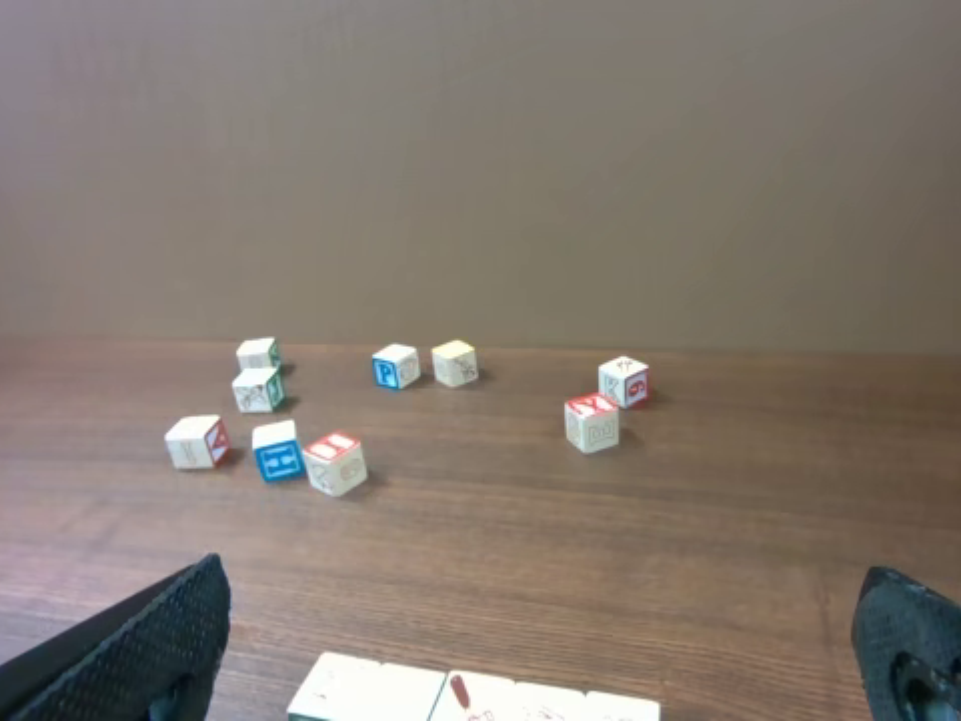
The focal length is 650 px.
Suppose the wooden cube @ (x=195, y=437) is pushed on its left side, camera view. Does it slide toward the pale block @ (x=591, y=409)?
yes
If the gripper drifted off the pale block @ (x=591, y=409) and ended up over the blue-marked cube @ (x=275, y=439), which way did it drift, left or right?
left
Should a centred tool travel towards or away from the right side of the frame to grab the wooden cube @ (x=195, y=437)?
away from
